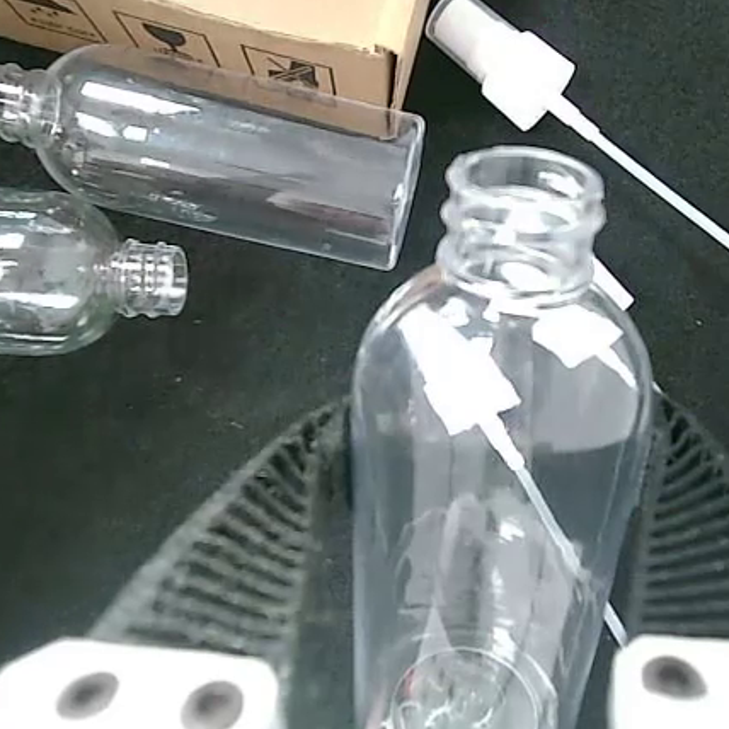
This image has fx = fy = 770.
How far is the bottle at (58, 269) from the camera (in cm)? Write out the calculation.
Actual size ≈ 3.8 cm
Endpoints: (53, 353), (63, 195)
Size in pixels = √((63 − 53)² + (353 − 195)²) = 158 px
Depth = focal length × actual size / size in pixels = 770 × 3.8 / 158 = 18.5 cm
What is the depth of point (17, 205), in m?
0.185
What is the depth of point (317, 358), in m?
0.215
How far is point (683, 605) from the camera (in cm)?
8.8
